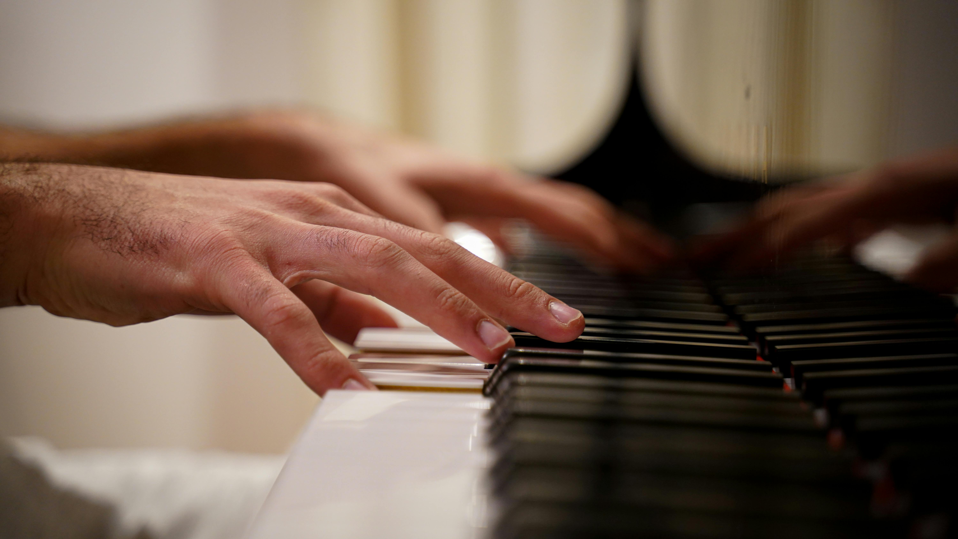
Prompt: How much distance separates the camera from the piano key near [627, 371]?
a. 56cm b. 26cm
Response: b

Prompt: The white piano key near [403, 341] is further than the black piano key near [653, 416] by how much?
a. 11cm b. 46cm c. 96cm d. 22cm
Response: a

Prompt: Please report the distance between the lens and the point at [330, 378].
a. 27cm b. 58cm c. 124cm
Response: a

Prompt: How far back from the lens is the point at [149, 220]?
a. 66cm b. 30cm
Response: b

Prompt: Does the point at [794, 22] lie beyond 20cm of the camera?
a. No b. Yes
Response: b

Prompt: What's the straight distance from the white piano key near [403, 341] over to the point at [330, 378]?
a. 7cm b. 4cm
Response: a

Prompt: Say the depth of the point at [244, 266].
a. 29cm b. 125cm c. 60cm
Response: a

